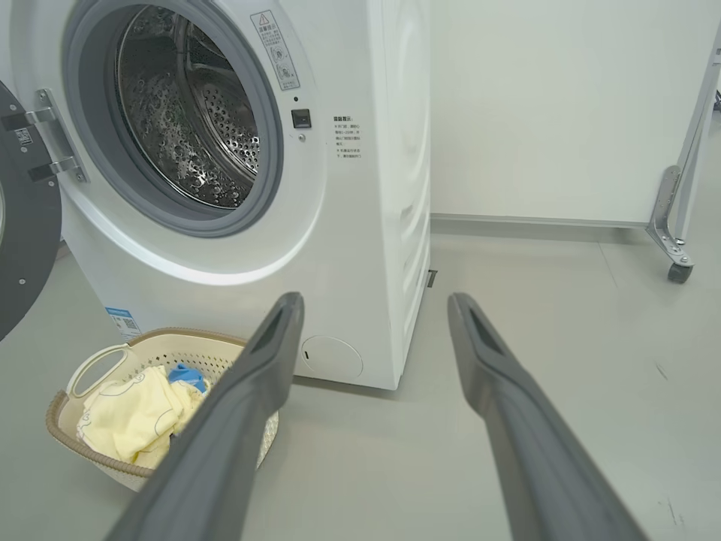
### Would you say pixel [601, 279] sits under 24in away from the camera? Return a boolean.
False

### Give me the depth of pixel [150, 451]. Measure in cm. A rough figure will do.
51cm.

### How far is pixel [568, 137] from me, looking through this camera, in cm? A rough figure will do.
92cm.

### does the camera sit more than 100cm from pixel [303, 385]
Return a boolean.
False

